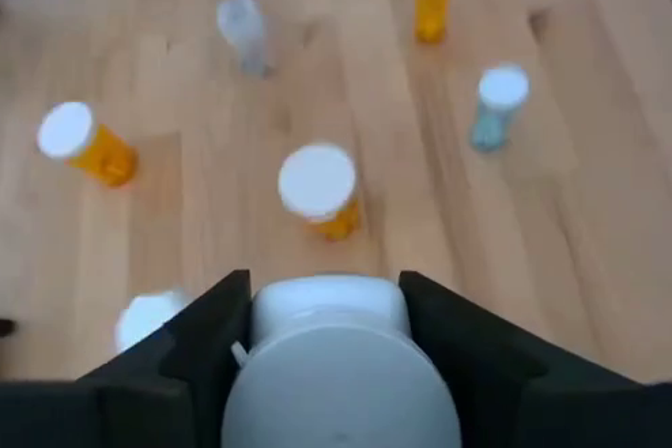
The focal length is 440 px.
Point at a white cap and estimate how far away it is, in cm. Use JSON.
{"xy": [316, 174], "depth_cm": 25.5}
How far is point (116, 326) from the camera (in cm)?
33.0
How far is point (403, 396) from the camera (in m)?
0.069
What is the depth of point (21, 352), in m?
0.343
